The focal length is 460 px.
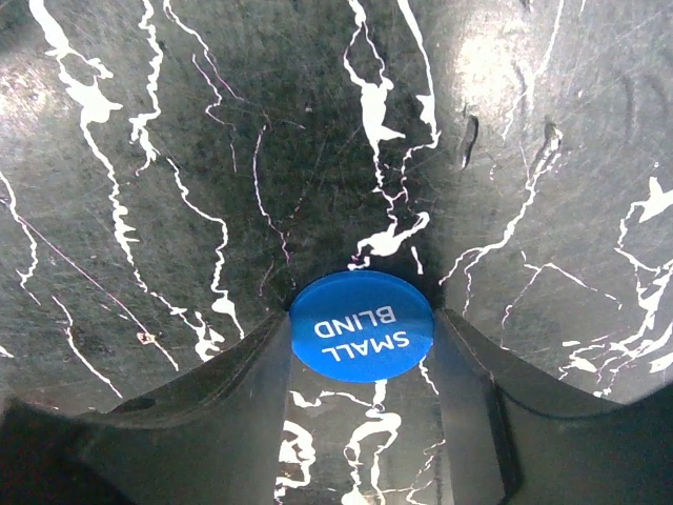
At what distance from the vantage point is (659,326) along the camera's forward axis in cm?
15.8

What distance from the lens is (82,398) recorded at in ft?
0.595

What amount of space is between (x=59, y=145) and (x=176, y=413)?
0.268ft

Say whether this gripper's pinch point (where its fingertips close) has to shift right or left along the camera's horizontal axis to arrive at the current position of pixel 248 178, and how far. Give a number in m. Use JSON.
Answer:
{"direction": "left", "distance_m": 0.026}

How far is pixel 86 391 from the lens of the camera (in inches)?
7.04

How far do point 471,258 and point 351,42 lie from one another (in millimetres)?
72

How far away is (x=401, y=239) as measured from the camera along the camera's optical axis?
13.3 centimetres

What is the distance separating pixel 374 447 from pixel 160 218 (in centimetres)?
14.3

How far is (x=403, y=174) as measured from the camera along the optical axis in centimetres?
12.0

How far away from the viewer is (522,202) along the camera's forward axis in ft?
0.409

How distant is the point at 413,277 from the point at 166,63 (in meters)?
0.088

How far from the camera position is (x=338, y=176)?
120 millimetres

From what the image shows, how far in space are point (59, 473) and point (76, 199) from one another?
101 millimetres

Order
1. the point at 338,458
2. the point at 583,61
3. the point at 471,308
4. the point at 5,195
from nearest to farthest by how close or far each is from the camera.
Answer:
the point at 583,61, the point at 5,195, the point at 471,308, the point at 338,458

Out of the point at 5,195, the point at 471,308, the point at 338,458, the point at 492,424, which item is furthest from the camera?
the point at 338,458

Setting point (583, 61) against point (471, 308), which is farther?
point (471, 308)

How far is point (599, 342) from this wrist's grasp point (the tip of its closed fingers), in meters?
0.098

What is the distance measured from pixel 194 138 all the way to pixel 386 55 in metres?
0.050

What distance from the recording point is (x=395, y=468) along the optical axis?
0.725ft

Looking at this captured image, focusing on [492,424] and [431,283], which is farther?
[431,283]

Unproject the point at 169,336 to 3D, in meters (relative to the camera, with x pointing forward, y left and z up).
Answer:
(0.159, 0.056, -0.029)

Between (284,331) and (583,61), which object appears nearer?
(583,61)

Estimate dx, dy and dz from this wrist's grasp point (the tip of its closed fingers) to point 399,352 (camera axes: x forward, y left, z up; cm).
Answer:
(0.3, -1.8, -1.5)

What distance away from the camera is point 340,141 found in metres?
0.114

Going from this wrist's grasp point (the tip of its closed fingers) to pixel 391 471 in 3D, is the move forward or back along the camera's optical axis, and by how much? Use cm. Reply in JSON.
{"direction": "forward", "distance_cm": 7.4}

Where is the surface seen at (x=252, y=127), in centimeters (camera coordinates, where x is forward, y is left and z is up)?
(11.2, 2.0, 3.0)

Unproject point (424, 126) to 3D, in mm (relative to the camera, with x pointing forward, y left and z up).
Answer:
(111, -22, 31)
